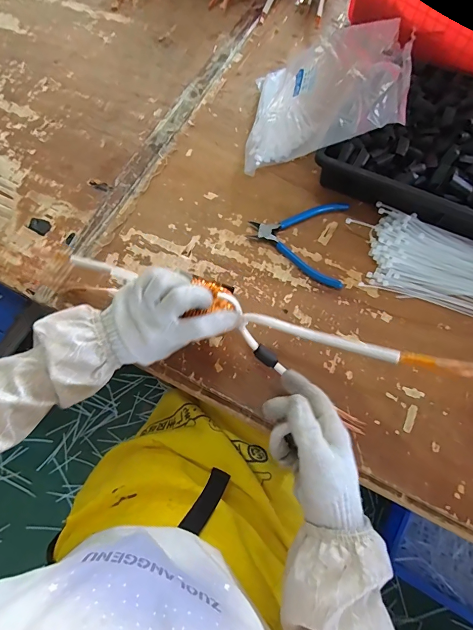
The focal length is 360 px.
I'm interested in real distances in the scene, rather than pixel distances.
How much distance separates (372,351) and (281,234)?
21.1cm

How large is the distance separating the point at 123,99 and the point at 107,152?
0.12 meters

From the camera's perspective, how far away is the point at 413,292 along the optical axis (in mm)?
470

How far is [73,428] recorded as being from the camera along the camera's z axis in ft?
3.73

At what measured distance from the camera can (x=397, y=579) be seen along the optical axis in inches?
37.61

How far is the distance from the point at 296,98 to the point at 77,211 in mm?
351

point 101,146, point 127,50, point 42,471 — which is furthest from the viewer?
point 42,471

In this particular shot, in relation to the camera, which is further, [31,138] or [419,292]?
[31,138]

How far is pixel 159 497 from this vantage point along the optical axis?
0.46 meters

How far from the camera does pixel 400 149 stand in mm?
490

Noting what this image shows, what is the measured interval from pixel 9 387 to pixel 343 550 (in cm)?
34.3

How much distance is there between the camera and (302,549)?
32.6cm

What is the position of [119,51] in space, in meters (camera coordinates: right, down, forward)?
(-0.213, -0.481, 0.657)

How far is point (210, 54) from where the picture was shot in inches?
25.20

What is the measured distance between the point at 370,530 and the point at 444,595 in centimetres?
90.4

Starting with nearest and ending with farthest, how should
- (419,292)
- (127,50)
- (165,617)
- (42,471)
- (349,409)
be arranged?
(165,617) → (349,409) → (419,292) → (127,50) → (42,471)

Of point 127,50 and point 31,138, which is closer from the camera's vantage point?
point 31,138

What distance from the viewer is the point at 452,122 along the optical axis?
49.7cm

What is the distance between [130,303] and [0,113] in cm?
48.9

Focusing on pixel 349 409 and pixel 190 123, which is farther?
pixel 190 123

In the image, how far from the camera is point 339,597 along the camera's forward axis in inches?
11.54

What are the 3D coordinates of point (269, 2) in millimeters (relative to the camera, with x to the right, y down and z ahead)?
(63, -593, 683)

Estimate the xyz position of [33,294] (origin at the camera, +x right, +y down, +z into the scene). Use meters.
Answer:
(-0.271, -0.028, 0.482)
